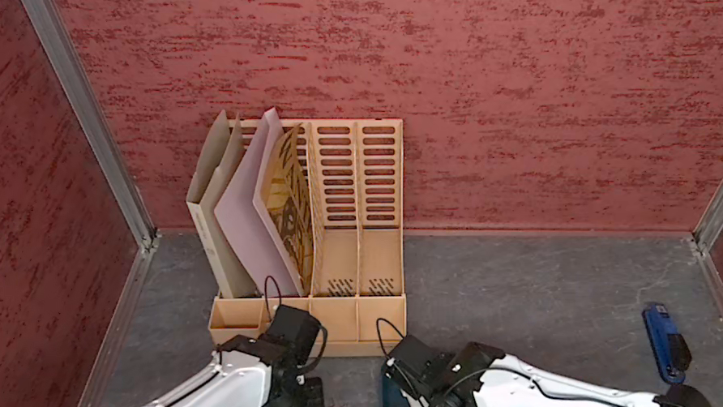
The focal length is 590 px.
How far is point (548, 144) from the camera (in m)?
1.102
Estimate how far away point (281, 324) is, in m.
0.755
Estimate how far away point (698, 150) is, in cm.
110.8
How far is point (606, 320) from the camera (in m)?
1.102
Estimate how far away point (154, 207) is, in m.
1.210
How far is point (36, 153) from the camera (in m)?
0.900
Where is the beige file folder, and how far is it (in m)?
(230, 276), 0.966 m
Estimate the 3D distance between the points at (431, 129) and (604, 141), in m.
0.327
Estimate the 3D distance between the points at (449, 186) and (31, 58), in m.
0.734
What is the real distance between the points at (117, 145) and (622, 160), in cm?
95.4
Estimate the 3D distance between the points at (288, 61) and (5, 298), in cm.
55.5
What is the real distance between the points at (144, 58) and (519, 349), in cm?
80.7
